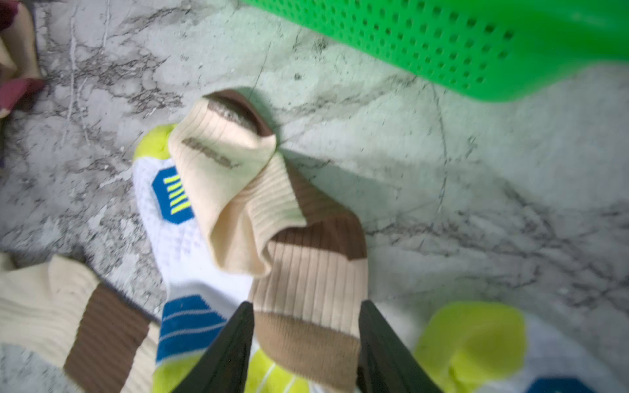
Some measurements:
Query: Camera distance of the matching cream sock @ (238, 191)? Report lengths in cm. Reply in plain English.
Result: Judging by eye, the matching cream sock @ (238, 191) is 14.4 centimetres from the camera.
Query: Who's closer to the camera, the spot at pixel (273, 97) or the spot at pixel (203, 29)? Reply in plain English.
Result: Out of the spot at pixel (273, 97) and the spot at pixel (203, 29), closest to the camera is the spot at pixel (273, 97).
Query: distance between the spot at pixel (273, 97) and the matching cream sock @ (238, 191)? Report lengths in cm. Reply in plain English.
Result: The estimated distance from the matching cream sock @ (238, 191) to the spot at pixel (273, 97) is 8.8 centimetres.
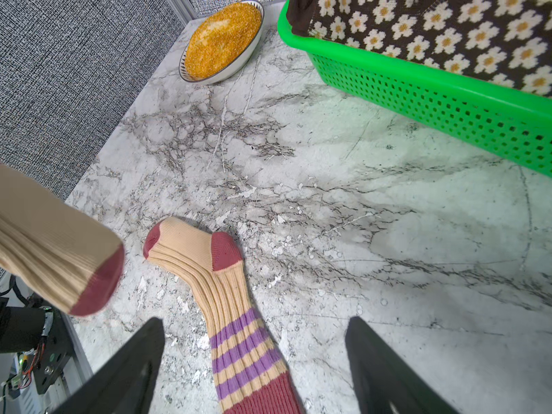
Query: Camera distance of the matching sock @ (218, 273)? Report lengths in cm. Reply in plain English.
Result: Judging by eye, the matching sock @ (218, 273) is 29.1 centimetres from the camera.
Query: Who's closer to the camera, the spot at pixel (6, 18) or the spot at pixel (244, 331)? Reply in plain English.
Result: Out of the spot at pixel (6, 18) and the spot at pixel (244, 331), closest to the camera is the spot at pixel (244, 331).
Query: distance between the spot at pixel (244, 331) and the spot at pixel (361, 148)? Report lengths in cm. Reply in plain English.
Result: The estimated distance from the spot at pixel (361, 148) to the spot at pixel (244, 331) is 23.9 centimetres.
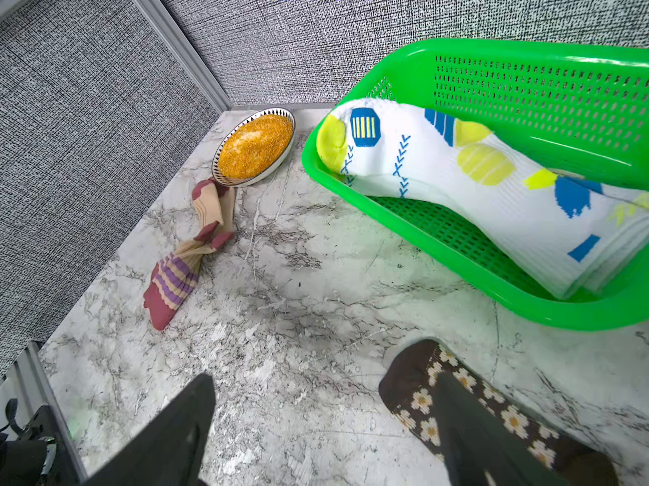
Query: Camera distance of the maroon-peach striped sock @ (181, 269)? Report lengths in cm. Reply in plain English.
Result: Judging by eye, the maroon-peach striped sock @ (181, 269) is 46.6 centimetres from the camera.
Query: Who's closer to the camera, the green basket @ (534, 96) or the spot at pixel (162, 358)? Reply in plain English.
Result: Out of the green basket @ (534, 96) and the spot at pixel (162, 358), closest to the camera is the green basket @ (534, 96).
Query: distance between the maroon-peach striped sock @ (181, 269) and the spot at pixel (345, 317)? Report lengths in cm. Reply in plain English.
Result: The estimated distance from the spot at pixel (345, 317) to the maroon-peach striped sock @ (181, 269) is 29.8 centimetres.
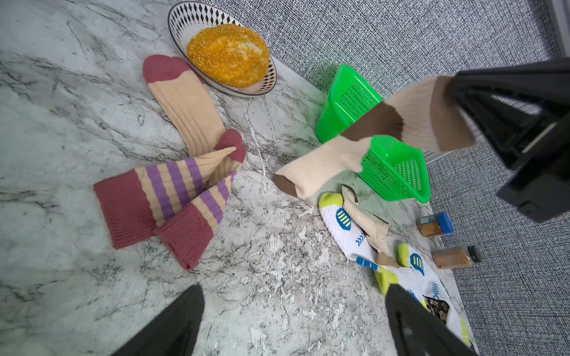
Query: Camera distance of the sock @ (321, 166)? Report lengths in cm. Reply in plain English.
Result: Judging by eye, the sock @ (321, 166) is 29.7 centimetres from the camera.
Query: Who's closer to the camera, the spot at pixel (525, 142) or the spot at pixel (289, 19)? Reply in plain English.
Result: Out of the spot at pixel (525, 142) and the spot at pixel (289, 19), closest to the camera is the spot at pixel (525, 142).
Query: distance between the sock @ (321, 166) and the spot at pixel (458, 120)? Report lengths in cm. Reply in plain English.
Result: The estimated distance from the spot at pixel (458, 120) to the sock @ (321, 166) is 16.1 centimetres.
